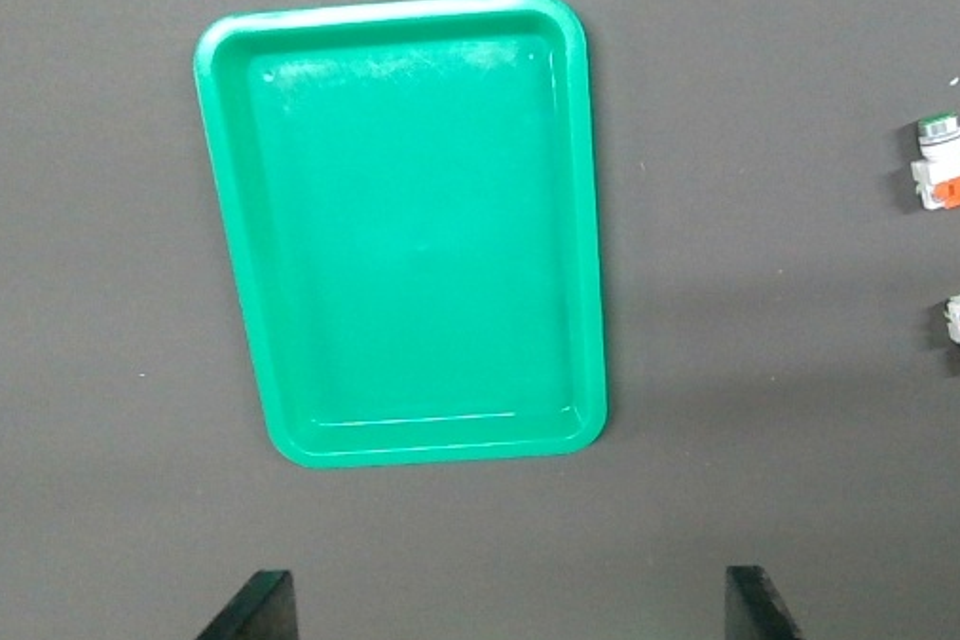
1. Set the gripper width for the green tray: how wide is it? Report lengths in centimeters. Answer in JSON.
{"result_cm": 26.4}
